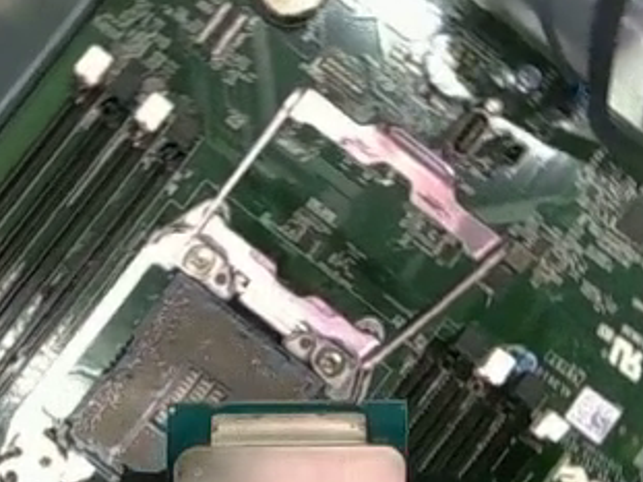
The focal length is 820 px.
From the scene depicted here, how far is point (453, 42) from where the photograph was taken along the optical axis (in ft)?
0.80

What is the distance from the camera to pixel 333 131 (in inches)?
9.41

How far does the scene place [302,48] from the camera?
23.8cm

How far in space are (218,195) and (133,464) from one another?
79mm

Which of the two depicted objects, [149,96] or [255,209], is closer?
[149,96]

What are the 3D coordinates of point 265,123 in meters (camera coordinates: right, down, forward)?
(-0.016, -0.034, 0.237)

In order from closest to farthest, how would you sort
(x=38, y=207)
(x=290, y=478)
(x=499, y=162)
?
(x=290, y=478) → (x=38, y=207) → (x=499, y=162)

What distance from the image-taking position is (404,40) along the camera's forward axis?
241mm

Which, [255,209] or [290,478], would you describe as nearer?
[290,478]

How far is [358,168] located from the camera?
0.790ft

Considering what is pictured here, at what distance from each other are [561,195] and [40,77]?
0.511ft

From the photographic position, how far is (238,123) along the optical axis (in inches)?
9.28

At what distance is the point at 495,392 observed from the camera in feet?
0.77

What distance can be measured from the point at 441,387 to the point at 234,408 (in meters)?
0.10

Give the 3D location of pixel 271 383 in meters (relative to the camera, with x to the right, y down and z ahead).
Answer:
(-0.014, 0.040, 0.234)

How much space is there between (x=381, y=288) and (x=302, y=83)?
0.209 ft

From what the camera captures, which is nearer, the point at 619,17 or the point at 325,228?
the point at 619,17

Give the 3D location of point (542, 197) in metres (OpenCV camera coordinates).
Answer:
(0.064, -0.013, 0.247)

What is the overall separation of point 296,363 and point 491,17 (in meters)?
0.12

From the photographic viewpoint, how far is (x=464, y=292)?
0.24 metres

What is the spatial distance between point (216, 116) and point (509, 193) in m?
0.09

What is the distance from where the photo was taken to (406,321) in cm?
24.3

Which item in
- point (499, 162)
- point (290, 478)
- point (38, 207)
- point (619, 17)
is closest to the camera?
point (290, 478)
